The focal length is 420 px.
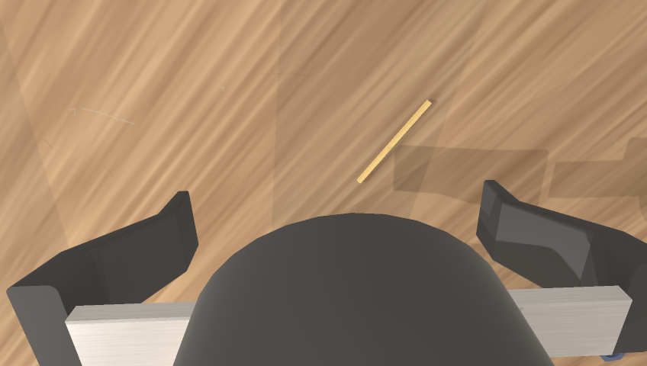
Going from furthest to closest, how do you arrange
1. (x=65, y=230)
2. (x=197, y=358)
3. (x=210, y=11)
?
(x=65, y=230)
(x=210, y=11)
(x=197, y=358)

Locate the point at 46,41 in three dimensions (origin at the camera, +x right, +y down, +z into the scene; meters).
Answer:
(-0.120, -0.061, 0.180)

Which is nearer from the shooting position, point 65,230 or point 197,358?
point 197,358

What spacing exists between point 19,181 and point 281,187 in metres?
0.132

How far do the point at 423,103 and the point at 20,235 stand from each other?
0.725 ft

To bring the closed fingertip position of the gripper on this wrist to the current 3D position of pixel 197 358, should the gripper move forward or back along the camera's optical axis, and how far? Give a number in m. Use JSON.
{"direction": "back", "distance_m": 0.090}

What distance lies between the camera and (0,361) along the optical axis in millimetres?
264

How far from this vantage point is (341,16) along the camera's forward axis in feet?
0.580

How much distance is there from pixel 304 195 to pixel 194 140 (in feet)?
0.197

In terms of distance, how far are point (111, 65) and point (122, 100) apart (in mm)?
16

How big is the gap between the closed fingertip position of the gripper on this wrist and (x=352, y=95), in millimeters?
66

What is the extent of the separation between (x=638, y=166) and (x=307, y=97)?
0.170 metres

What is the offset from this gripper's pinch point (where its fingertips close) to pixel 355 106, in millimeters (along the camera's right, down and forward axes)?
(10, -47, 43)

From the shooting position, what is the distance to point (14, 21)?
0.578 feet

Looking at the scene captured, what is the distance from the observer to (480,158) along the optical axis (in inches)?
8.12

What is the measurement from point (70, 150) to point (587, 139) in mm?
251

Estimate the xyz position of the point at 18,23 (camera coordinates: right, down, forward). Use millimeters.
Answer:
(-129, -68, 176)

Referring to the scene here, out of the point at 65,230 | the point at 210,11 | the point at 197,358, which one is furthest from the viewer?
the point at 65,230

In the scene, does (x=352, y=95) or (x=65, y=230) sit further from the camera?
(x=65, y=230)

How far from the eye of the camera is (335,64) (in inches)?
7.30

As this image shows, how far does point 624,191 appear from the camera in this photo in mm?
215

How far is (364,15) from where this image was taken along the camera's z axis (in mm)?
177

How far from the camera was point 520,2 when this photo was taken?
175 millimetres

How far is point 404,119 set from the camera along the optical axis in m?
0.197

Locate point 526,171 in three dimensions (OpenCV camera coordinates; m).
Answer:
(0.102, -0.006, 0.210)

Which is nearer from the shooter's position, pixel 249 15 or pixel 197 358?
pixel 197 358
